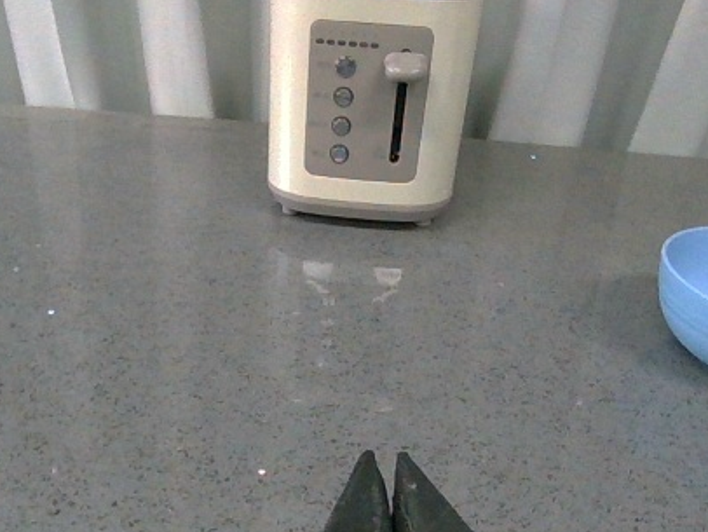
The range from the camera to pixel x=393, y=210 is 55.4 centimeters.
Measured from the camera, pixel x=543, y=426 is 35.9 centimeters away.
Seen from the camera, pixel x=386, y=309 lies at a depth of 46.0 centimeters.
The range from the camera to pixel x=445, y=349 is 42.0 centimeters.
